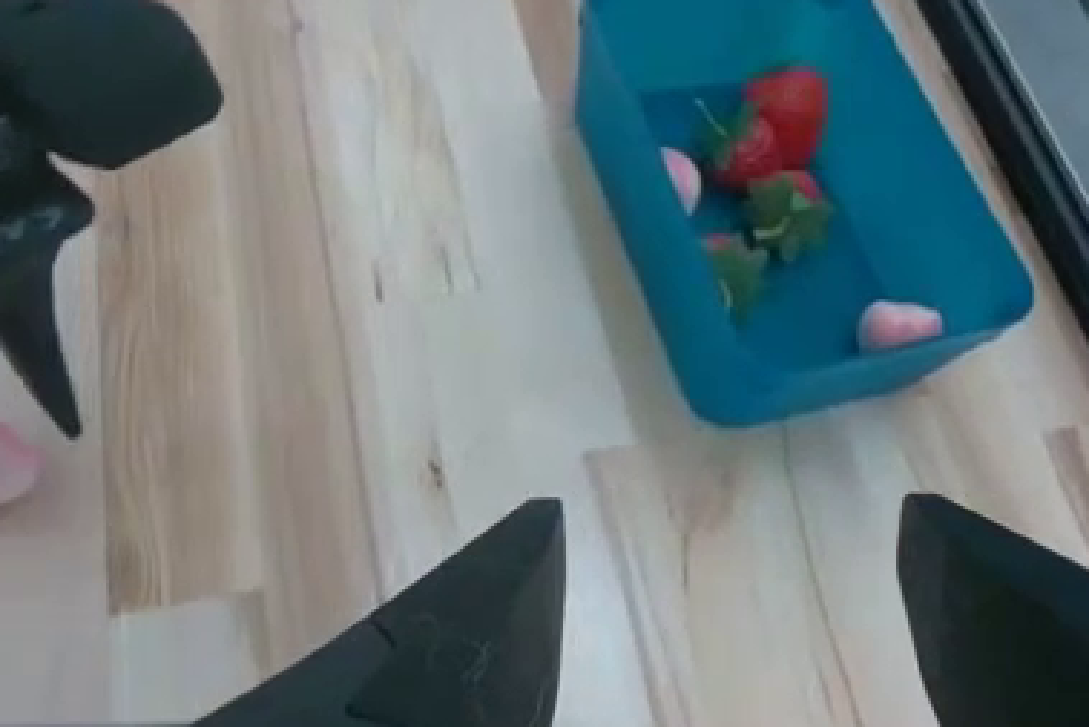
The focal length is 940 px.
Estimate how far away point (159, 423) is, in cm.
30.4
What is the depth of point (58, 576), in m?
0.276
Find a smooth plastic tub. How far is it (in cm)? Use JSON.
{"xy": [691, 21], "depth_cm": 40.1}
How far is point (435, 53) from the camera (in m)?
0.406
